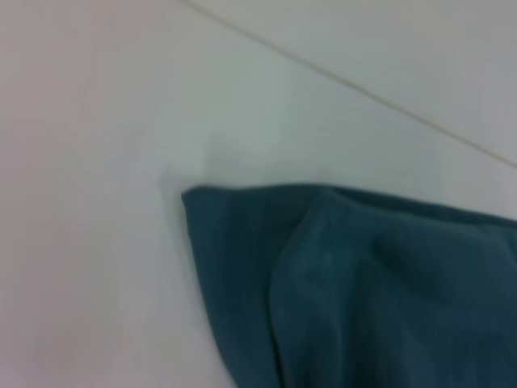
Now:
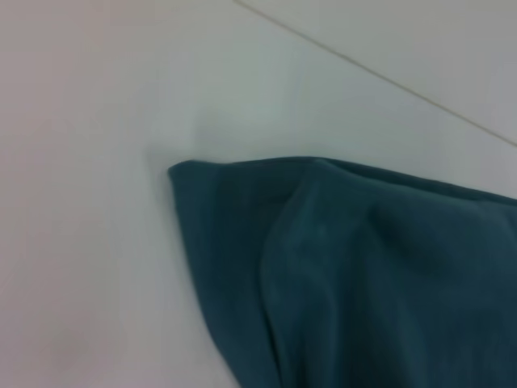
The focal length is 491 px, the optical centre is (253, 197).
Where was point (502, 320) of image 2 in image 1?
[503, 342]
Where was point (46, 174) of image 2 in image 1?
[66, 217]
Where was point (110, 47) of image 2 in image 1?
[122, 91]
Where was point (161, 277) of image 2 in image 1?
[175, 312]
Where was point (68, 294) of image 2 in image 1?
[88, 333]
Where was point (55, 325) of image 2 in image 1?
[77, 363]
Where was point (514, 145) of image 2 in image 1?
[510, 167]
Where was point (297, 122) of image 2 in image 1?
[301, 155]
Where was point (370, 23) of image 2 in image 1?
[368, 55]
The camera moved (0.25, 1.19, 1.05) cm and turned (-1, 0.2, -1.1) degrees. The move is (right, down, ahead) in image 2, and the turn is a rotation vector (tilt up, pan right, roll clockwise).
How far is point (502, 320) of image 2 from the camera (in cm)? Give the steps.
Match in image 1: (503, 342)
Lens distortion: small
With the camera's turn undone = (503, 342) rotated by (1, -0.2, 1.1) degrees = (497, 337)
Disparity in y = 337 - 320 = 17 px
Pixels from centre = 337 - 197 = 140 px
Depth = (focal length * move down - pixels from centre * move ahead) / disparity = (491 * 1.19 - 140 * 1.05) / 17 = (584.29 - 147) / 17 = 437.29 / 17 = 25.7 cm
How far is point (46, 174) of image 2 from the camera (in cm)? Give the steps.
Match in image 1: (66, 217)
Lens distortion: small
With the camera's turn undone = (66, 217) rotated by (1, -0.2, 1.1) degrees = (64, 205)
Disparity in y = 205 - 174 = 31 px
Pixels from centre = 205 - 197 = 8 px
Depth = (focal length * move down - pixels from centre * move ahead) / disparity = (491 * 1.19 - 8 * 1.05) / 31 = (584.29 - 8.4) / 31 = 575.89 / 31 = 18.6 cm
